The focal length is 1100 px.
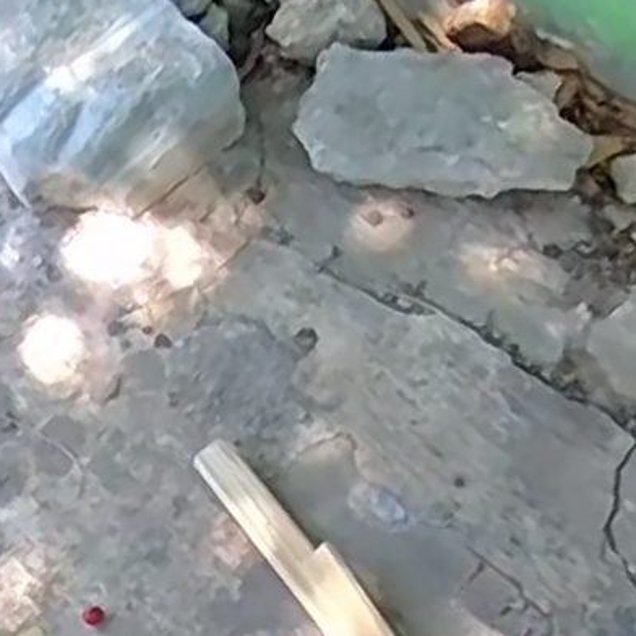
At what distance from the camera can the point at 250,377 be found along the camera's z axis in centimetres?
87.5

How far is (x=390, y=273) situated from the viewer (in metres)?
0.95

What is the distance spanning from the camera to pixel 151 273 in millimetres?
940

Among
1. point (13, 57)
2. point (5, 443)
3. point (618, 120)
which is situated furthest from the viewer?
point (618, 120)

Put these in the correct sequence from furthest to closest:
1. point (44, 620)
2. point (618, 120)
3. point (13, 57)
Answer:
point (618, 120) → point (13, 57) → point (44, 620)

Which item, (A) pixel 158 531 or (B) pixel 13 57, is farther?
(B) pixel 13 57

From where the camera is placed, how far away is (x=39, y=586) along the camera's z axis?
779mm

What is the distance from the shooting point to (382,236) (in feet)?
3.17

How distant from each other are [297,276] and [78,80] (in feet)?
0.81

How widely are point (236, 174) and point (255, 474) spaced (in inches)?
11.89

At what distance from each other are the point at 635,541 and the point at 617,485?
0.04 metres

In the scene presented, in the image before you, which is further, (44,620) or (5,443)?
(5,443)

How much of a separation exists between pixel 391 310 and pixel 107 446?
26.0 centimetres

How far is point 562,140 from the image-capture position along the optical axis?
37.89 inches

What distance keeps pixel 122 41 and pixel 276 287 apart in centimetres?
24.8

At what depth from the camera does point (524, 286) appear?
93.7cm

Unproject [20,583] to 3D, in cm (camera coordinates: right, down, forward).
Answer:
(-21.6, 19.3, 77.8)

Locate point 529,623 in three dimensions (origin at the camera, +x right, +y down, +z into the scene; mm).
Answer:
(148, 215, 778)

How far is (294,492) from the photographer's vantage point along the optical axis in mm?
829

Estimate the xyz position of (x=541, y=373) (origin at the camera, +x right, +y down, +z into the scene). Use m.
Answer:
(0.177, 0.045, 0.899)

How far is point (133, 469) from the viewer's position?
836 millimetres

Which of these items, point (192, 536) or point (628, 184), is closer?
point (192, 536)

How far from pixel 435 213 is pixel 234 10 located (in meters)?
0.29
